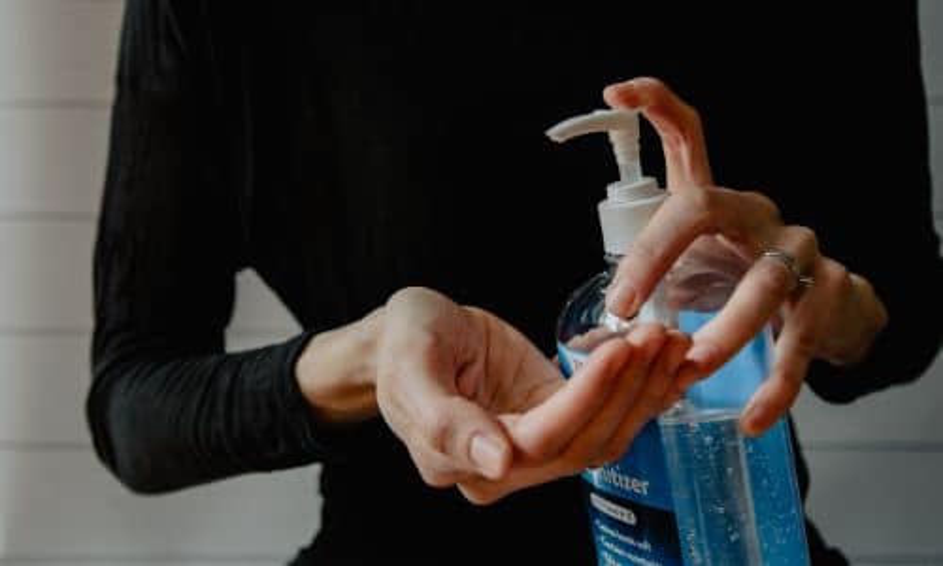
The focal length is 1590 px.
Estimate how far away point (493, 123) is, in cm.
93.4
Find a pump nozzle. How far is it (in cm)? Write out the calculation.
Location: (630, 176)
Edges: (600, 110), (634, 236)
Apparent span = sqrt((634 - 600)^2 + (236 - 110)^2) = 131 px
True span ≈ 5.8 cm
Distance = focal length * true span / apparent span = 1590 * 5.8 / 131 = 70.4 cm
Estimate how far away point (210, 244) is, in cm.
95.7
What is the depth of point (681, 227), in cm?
69.0
